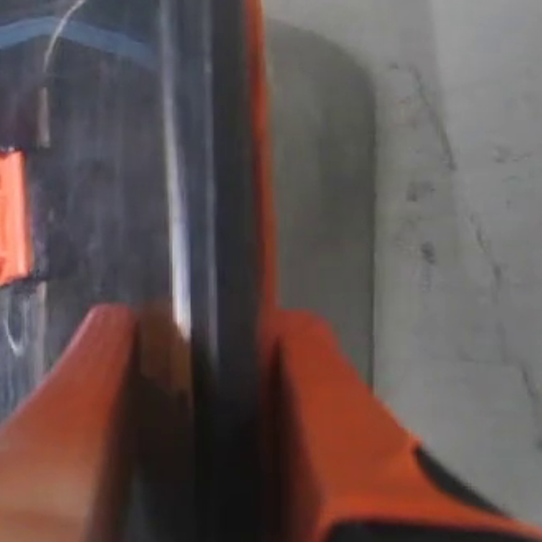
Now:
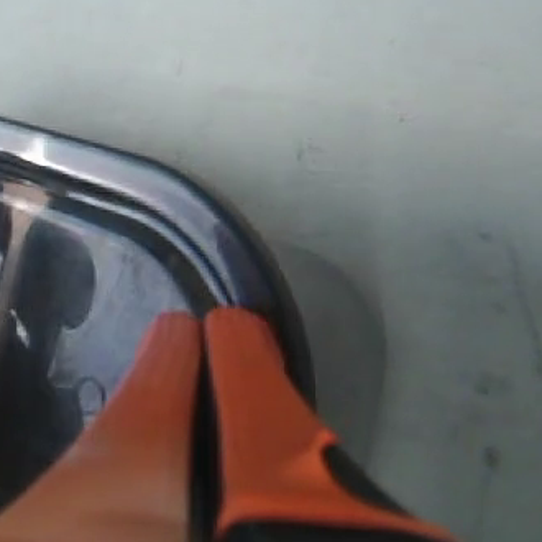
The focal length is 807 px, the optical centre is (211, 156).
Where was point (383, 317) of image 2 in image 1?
[330, 157]
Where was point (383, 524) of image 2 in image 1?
on the gripper
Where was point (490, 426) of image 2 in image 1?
[422, 225]
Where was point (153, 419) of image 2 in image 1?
on the gripper
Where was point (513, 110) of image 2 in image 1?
out of view
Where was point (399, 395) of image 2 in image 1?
[352, 219]
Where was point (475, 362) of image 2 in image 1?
[404, 174]
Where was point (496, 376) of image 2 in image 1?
[421, 182]
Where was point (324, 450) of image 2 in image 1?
on the gripper
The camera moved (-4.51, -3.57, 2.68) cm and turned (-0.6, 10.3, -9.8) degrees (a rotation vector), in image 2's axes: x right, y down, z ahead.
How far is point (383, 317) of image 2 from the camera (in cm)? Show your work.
In image 1: (330, 157)
Lens distortion: small
With the camera's turn undone = (330, 157) rotated by (0.6, -10.3, 9.8) degrees = (184, 156)
Parallax in x = 184 − 383 = -199 px
Pixels from centre = 184 − 211 = -27 px
Depth = (focal length × move right − pixels from centre × move ahead) ÷ parallax = (807 × (-4.51) − (-27) × 2.68) ÷ (-199) = (-3639.57 − (-72.36)) ÷ (-199) = -3567.21 ÷ (-199) = 17.9 cm
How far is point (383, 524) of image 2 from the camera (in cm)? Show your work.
In image 1: it moves with the camera, so can't triangulate
Depth ≈ 6.8 cm
